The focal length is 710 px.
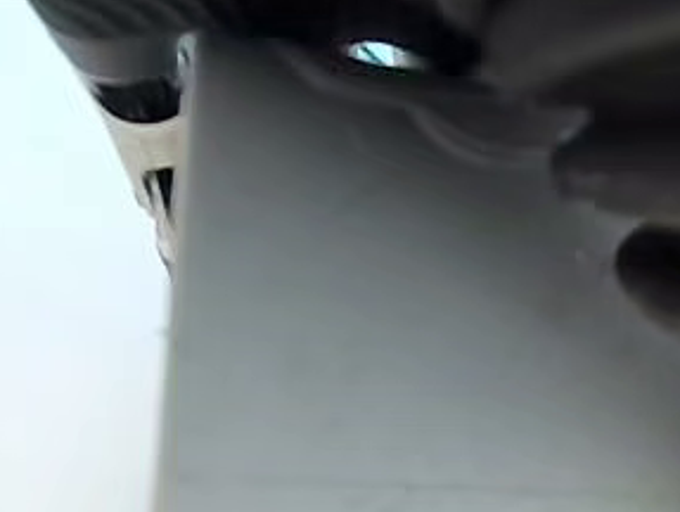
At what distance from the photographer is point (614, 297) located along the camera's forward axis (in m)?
0.075

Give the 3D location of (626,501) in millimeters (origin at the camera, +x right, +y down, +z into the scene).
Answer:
(31, 27, 73)

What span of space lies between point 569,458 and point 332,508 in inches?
1.02

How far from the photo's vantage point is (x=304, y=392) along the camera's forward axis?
0.075 m

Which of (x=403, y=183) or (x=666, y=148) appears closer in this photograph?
(x=666, y=148)

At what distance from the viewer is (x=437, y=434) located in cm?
7.4

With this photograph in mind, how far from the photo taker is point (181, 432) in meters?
0.074

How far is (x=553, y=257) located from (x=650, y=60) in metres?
0.028

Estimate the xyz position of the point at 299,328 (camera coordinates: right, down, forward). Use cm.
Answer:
(-0.4, 0.8, 7.6)

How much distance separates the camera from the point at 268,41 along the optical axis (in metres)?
0.085

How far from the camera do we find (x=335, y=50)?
86 mm

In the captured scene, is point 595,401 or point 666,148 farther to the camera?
point 595,401

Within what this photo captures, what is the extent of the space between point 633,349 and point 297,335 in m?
0.037

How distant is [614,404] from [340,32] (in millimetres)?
51

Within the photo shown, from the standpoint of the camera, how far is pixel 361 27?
83 millimetres

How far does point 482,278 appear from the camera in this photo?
0.076 m

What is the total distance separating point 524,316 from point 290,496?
0.101ft

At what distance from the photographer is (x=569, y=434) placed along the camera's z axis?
0.074 m

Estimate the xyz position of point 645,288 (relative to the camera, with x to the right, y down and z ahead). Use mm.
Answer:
(27, 2, 60)

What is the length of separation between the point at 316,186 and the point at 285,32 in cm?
1.8
